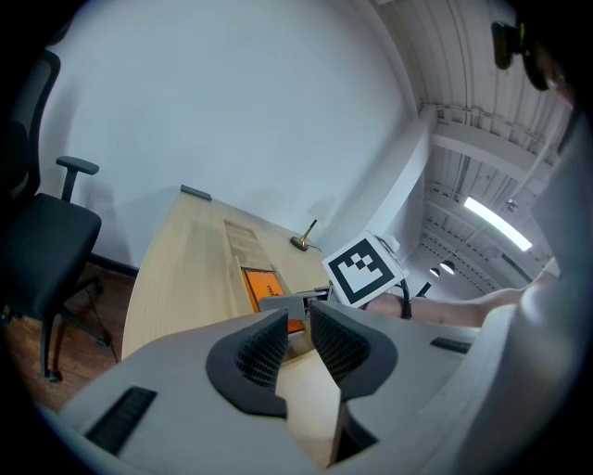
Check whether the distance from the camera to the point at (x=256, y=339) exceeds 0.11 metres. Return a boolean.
false

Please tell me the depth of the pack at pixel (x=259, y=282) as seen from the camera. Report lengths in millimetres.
267 millimetres

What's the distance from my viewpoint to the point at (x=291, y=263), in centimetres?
61.3 centimetres

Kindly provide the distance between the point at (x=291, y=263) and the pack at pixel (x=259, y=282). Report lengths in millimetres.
350 millimetres

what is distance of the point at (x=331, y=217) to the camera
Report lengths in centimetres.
84.9 centimetres

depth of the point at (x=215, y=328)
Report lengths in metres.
0.066 metres

